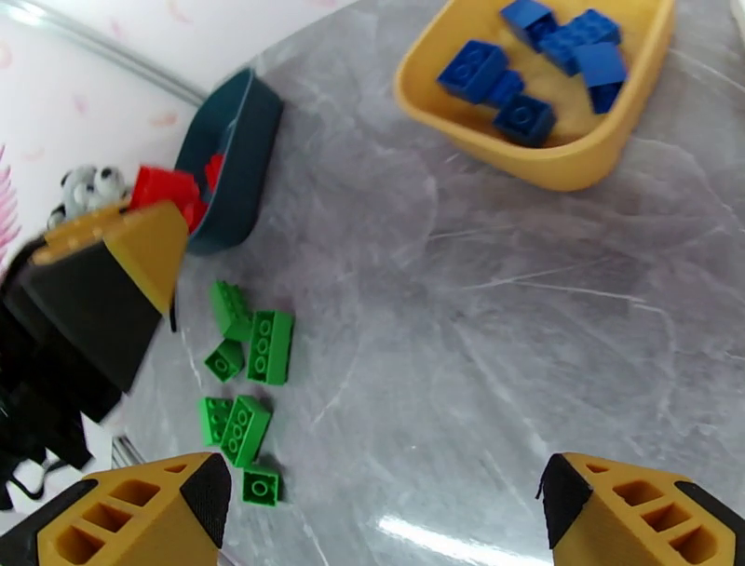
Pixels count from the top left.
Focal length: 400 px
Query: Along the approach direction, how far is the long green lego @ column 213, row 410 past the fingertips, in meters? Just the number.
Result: 0.195
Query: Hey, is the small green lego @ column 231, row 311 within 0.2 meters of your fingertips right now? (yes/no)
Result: no
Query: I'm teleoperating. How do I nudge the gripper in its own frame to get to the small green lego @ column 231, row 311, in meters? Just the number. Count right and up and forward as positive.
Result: [-0.146, -0.101, 0.249]
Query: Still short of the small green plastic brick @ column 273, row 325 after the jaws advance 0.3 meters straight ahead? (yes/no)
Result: no
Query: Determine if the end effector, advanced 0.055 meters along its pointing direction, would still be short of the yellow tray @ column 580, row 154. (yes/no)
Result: yes
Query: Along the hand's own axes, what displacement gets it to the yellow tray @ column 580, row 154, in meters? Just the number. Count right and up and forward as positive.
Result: [0.095, 0.066, 0.120]
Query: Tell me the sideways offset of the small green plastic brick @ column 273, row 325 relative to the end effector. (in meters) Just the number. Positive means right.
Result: -0.095
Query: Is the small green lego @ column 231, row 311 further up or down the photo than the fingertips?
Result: up
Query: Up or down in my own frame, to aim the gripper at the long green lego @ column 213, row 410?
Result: down
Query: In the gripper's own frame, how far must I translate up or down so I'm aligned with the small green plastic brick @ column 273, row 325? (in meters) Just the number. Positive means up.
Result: -0.097
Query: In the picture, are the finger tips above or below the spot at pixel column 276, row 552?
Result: above
